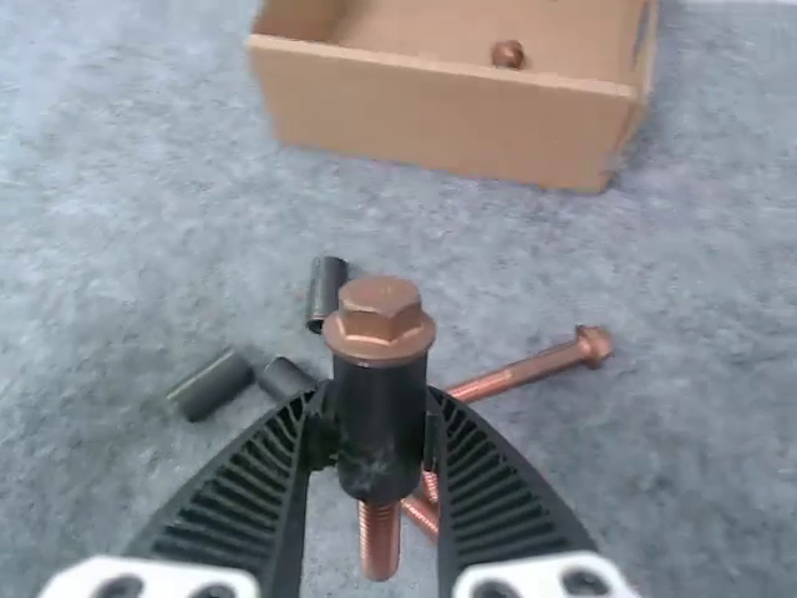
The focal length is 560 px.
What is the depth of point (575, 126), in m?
0.26
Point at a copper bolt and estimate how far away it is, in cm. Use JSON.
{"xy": [380, 318], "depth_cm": 10.3}
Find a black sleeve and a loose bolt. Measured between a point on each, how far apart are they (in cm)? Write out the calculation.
Black sleeve: at (376, 412), depth ≈ 11.3 cm
Loose bolt: at (529, 364), depth ≈ 24.4 cm
Gap in the image plane ≈ 5.9 cm
Depth gap = 24.4 − 11.3 = 13.1 cm
Distance = √(gap in the image plane² + depth gap²) = √(5.9² + 13.1²) = 14.4 cm
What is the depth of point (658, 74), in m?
0.34
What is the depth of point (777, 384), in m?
0.24
